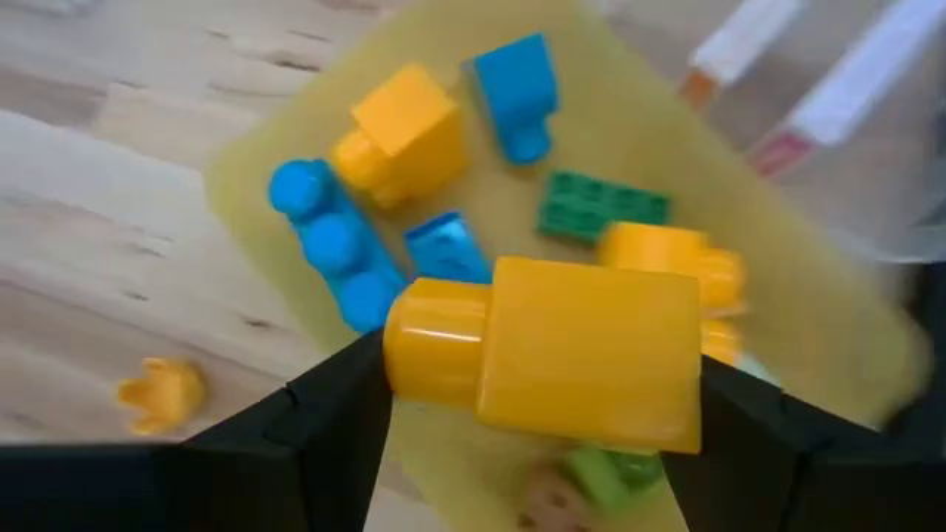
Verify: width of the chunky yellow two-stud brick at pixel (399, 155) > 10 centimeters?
No
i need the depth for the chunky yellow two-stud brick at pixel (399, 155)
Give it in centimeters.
Around 21.4 centimeters
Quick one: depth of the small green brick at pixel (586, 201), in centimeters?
Around 24.4 centimeters
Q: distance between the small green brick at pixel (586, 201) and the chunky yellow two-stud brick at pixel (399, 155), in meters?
Around 0.096 meters
